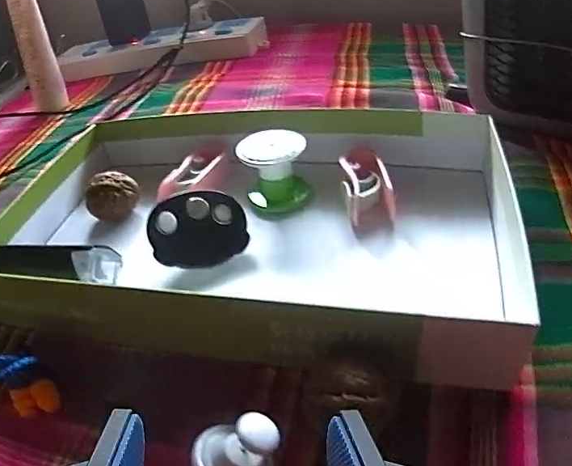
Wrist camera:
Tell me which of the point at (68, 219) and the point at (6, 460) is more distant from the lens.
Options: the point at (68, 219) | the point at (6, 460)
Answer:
the point at (68, 219)
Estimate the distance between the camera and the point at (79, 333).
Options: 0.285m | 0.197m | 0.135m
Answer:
0.197m
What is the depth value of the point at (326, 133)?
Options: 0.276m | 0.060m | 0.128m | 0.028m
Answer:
0.276m
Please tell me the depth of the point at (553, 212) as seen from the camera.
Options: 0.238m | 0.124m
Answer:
0.238m
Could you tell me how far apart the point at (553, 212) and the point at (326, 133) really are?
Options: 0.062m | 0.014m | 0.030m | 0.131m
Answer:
0.131m
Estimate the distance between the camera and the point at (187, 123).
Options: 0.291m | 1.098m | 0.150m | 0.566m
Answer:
0.291m
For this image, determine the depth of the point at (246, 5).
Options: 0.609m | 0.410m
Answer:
0.609m
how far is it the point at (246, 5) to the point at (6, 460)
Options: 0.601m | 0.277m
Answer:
0.601m
